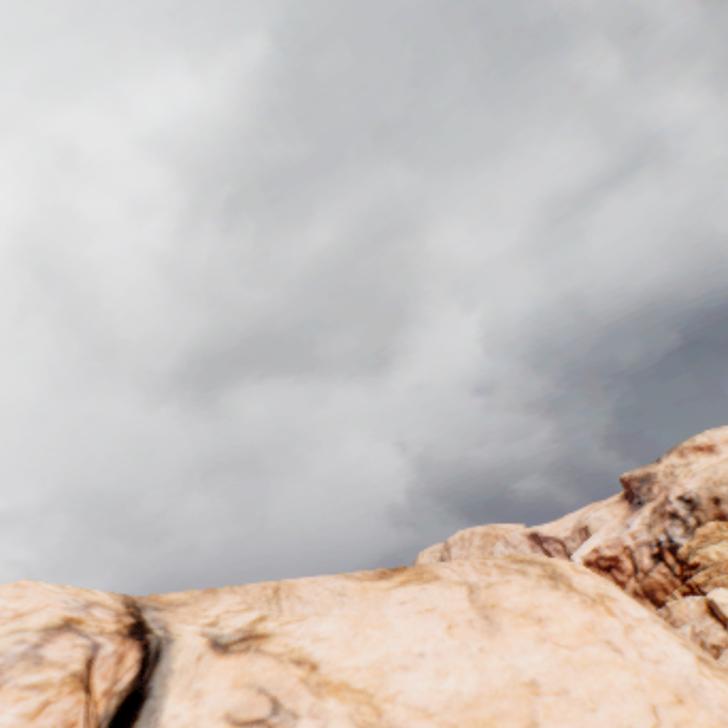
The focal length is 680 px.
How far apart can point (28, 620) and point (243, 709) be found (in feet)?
7.25

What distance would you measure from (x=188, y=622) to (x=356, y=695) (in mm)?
2033

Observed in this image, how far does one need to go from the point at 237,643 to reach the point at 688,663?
537cm

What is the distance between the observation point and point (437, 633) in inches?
309

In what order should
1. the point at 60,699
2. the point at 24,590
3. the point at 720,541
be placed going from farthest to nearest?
the point at 720,541 → the point at 24,590 → the point at 60,699

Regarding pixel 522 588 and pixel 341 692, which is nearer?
pixel 341 692

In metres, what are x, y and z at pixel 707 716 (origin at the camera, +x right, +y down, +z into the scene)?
(3.59, 3.79, 7.17)

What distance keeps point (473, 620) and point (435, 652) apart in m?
0.98

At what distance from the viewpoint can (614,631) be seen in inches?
338

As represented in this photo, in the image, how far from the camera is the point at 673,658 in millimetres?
8185

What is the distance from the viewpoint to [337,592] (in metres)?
8.51

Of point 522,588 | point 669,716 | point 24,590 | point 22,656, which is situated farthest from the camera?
point 522,588

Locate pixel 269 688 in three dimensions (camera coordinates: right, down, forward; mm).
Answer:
(-972, 3322, 6515)

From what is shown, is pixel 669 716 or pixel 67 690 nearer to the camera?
pixel 67 690

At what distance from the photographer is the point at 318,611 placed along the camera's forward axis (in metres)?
7.91

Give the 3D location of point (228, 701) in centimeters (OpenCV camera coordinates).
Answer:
(-135, 337, 632)

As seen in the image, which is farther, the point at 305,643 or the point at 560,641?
the point at 560,641

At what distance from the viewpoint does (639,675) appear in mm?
7701

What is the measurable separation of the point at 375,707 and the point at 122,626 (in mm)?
2670

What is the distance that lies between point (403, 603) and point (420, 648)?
0.94 metres

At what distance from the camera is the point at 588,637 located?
8.34 m

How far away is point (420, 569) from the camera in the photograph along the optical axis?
9.62 metres

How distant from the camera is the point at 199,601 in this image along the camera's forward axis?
7865 mm
